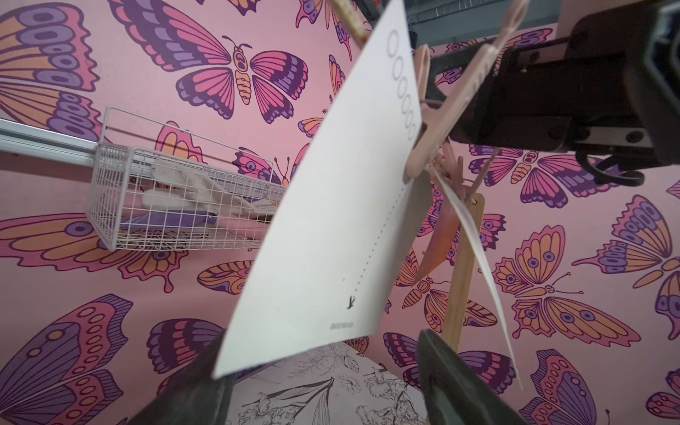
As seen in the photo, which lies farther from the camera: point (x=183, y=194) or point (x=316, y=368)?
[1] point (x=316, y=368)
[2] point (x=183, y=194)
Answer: [1] point (x=316, y=368)
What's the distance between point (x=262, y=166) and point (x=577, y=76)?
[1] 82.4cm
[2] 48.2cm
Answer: [2] 48.2cm
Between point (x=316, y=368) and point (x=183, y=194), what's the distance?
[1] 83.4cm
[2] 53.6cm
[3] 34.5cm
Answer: [2] 53.6cm
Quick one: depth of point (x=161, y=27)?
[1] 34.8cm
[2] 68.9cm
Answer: [1] 34.8cm
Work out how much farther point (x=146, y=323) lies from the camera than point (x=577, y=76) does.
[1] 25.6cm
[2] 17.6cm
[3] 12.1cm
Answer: [1] 25.6cm
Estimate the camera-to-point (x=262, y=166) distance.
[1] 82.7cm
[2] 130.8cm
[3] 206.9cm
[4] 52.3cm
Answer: [4] 52.3cm
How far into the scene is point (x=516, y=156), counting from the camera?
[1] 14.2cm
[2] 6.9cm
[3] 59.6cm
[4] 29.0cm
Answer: [3] 59.6cm
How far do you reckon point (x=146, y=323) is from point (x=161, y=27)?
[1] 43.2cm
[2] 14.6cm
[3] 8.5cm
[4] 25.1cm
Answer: [1] 43.2cm
